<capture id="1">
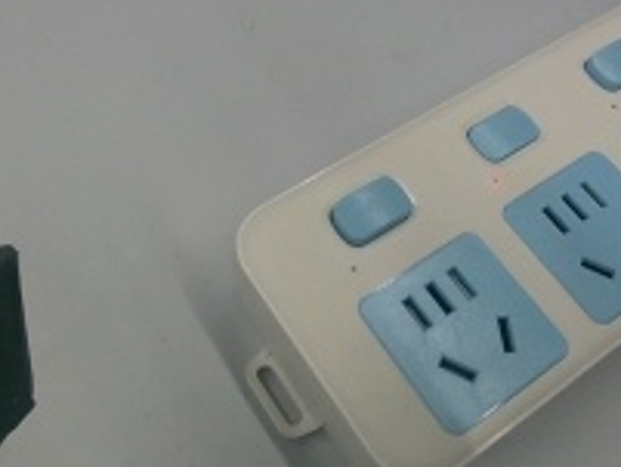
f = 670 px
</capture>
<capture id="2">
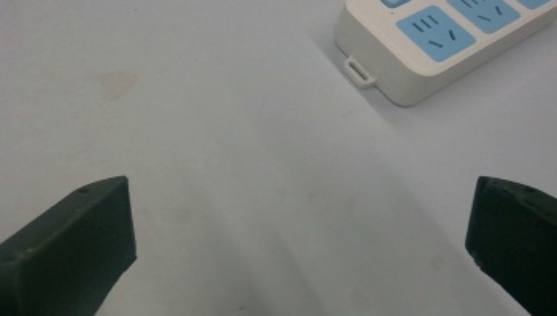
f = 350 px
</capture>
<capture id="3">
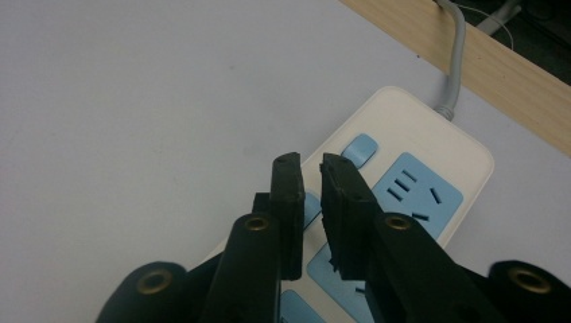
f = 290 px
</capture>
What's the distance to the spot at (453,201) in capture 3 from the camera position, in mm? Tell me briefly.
131 millimeters from the camera.

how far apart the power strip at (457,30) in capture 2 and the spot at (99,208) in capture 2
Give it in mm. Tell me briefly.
Estimated: 203 millimeters.

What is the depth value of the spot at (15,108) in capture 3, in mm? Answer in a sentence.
It's roughly 170 millimeters from the lens.

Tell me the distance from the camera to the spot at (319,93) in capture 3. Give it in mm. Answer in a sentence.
The depth is 191 millimeters.

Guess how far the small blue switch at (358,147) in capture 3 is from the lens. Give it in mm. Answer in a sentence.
That's 139 millimeters.

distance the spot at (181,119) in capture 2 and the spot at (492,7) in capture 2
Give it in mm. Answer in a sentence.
It's about 194 millimeters.

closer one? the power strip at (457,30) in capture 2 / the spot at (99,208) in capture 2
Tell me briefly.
the spot at (99,208) in capture 2

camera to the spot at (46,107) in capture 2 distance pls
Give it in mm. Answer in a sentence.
I'd say 180 millimeters.

